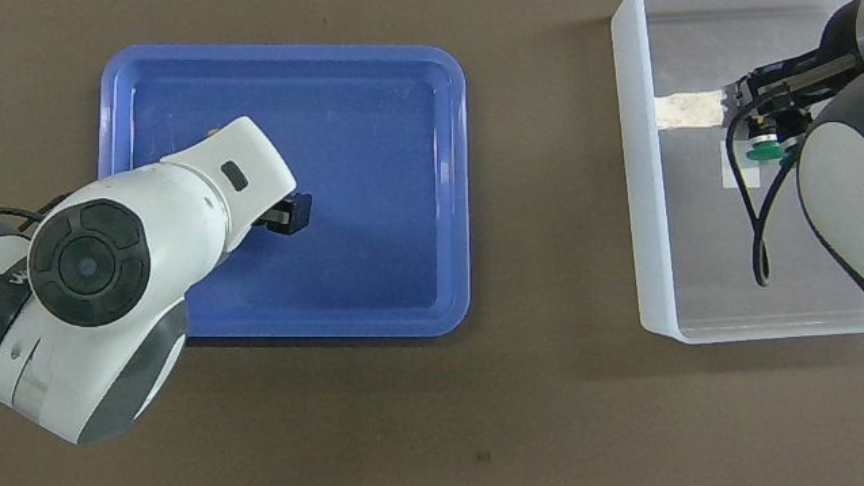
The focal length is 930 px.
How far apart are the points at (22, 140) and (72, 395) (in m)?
0.391
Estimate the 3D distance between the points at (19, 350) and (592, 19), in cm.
61.9
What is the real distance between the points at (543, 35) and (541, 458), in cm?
39.9
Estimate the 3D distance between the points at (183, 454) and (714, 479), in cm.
48.7
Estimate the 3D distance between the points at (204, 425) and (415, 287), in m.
0.232
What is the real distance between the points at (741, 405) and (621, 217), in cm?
20.2
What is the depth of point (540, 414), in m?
0.855
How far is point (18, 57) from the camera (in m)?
0.894
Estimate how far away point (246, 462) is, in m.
0.850
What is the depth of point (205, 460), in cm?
85.0
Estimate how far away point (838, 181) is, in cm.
43.4
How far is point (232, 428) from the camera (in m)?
0.851
